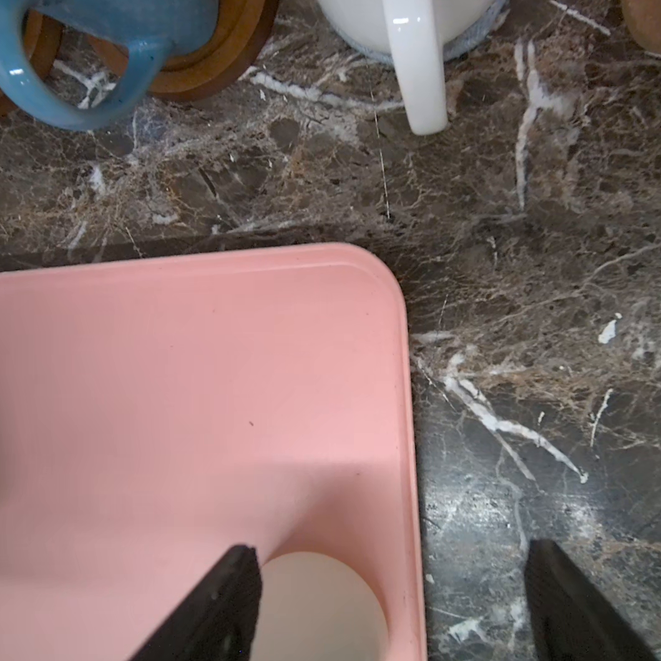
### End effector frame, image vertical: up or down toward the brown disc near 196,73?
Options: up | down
up

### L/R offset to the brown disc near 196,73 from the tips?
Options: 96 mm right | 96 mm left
96 mm left

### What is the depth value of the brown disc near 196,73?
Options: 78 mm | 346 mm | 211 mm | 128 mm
211 mm

